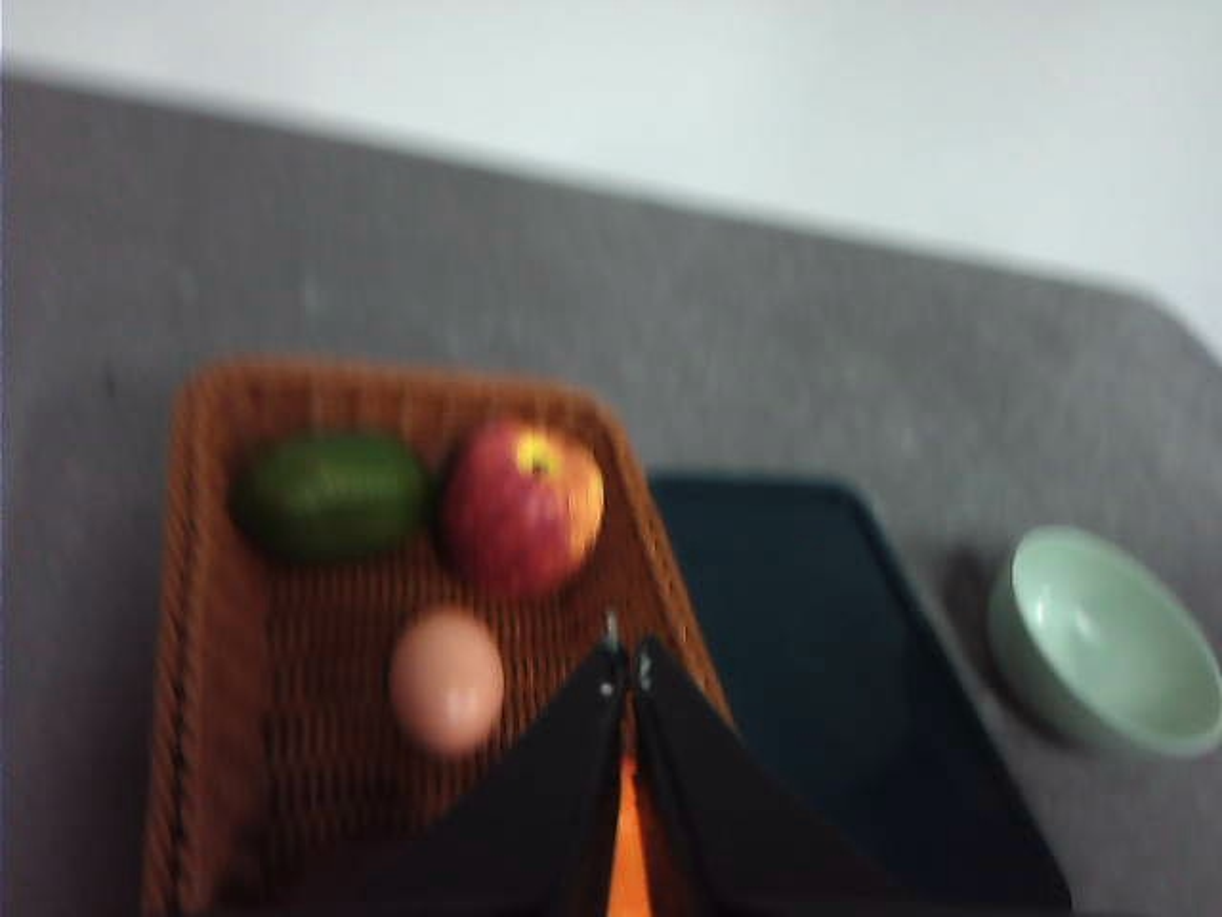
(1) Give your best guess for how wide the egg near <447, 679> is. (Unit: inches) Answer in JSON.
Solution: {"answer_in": 1.6}
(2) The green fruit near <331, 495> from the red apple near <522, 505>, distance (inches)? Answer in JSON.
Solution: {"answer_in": 3.0}
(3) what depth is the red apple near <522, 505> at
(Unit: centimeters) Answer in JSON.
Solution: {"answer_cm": 35.7}
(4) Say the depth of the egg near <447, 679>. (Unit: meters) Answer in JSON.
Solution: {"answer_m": 0.320}
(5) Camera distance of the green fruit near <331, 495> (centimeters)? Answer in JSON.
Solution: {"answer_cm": 34.4}
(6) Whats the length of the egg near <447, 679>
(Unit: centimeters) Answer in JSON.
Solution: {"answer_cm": 6.2}
